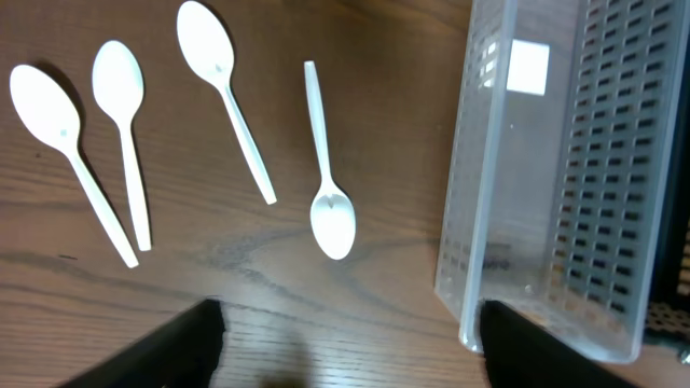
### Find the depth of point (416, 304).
31.7 cm.

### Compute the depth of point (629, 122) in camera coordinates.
26.1 cm.

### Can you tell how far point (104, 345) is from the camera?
28.5 cm.

